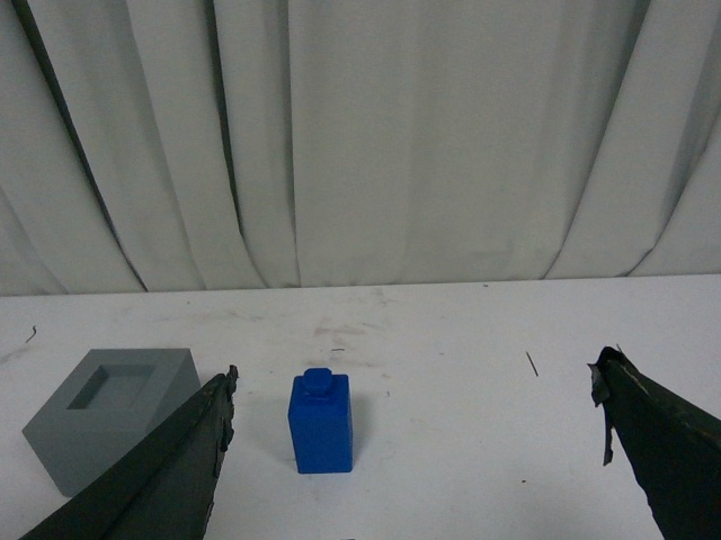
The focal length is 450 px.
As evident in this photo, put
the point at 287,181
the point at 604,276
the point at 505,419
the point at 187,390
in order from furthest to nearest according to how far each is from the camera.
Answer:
the point at 604,276 > the point at 287,181 > the point at 505,419 > the point at 187,390

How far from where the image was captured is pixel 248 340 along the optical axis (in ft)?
1.715

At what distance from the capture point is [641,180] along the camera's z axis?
0.514m

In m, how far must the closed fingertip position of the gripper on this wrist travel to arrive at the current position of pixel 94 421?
0.308

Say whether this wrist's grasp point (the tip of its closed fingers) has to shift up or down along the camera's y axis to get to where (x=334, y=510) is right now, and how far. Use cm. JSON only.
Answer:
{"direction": "down", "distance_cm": 15.9}

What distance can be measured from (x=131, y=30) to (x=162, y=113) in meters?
0.078

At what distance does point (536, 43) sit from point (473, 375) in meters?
0.333

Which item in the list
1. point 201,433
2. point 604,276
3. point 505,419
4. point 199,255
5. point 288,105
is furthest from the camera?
point 604,276

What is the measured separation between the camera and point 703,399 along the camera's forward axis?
1.406 ft

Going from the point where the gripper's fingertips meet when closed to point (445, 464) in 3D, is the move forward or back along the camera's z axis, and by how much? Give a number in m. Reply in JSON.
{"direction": "forward", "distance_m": 0.275}

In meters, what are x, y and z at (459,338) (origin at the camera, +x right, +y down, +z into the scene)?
(0.112, 0.072, 0.515)

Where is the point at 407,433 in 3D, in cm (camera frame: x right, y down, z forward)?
(4.2, 14.2, 40.2)

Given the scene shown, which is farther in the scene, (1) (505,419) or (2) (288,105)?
(2) (288,105)

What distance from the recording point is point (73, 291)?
60.7 cm

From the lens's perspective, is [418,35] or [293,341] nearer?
[418,35]

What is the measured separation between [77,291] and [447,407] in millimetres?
514

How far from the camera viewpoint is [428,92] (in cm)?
45.1

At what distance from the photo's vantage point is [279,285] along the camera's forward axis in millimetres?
607

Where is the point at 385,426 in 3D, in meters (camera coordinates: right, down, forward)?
(0.023, 0.139, 0.411)

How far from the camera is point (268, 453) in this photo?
1.274 ft

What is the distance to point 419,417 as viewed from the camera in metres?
0.418

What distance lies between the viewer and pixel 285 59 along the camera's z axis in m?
0.427

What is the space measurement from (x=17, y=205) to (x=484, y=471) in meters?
0.581

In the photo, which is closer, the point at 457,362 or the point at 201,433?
the point at 201,433

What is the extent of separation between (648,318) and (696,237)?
135 millimetres

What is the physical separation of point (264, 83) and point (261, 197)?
0.124m

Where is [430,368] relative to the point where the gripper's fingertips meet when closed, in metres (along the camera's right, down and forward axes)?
(0.066, 0.076, 0.374)
